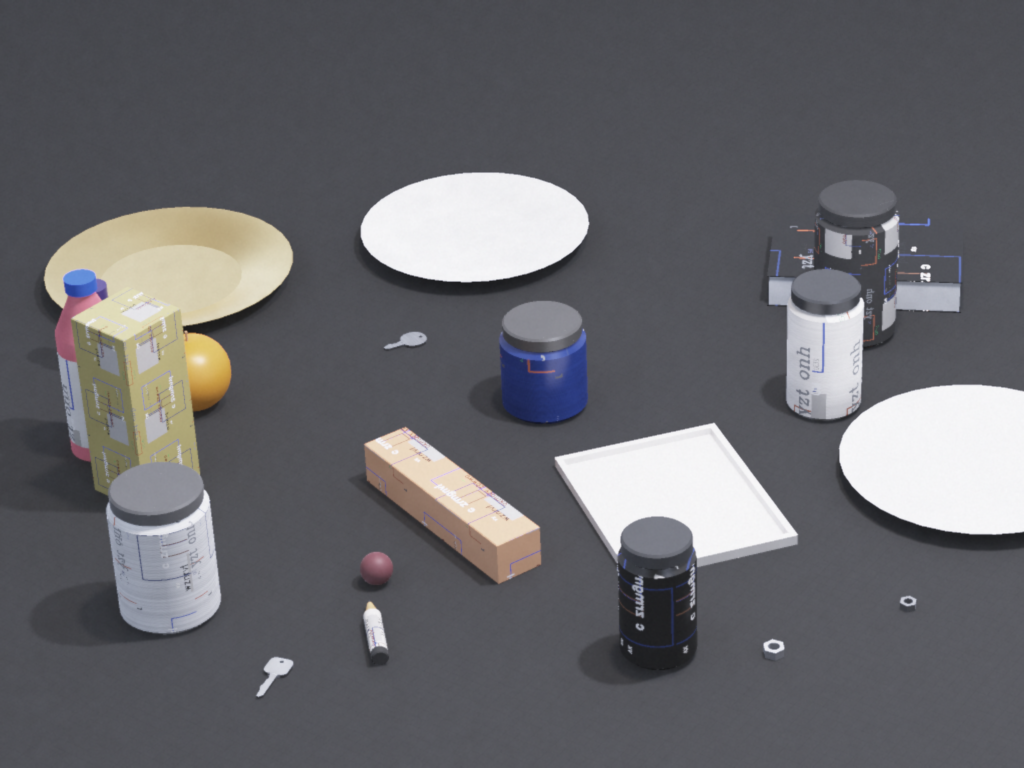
How far away does the nut at (773, 650) sit from the point where this was shot? Close to 8 ft.
The tray at (678, 489) — depth? It's roughly 8 ft from the lens.
So how far away from us is the marker at (375, 635) in this picture? Its depth is about 8 ft.
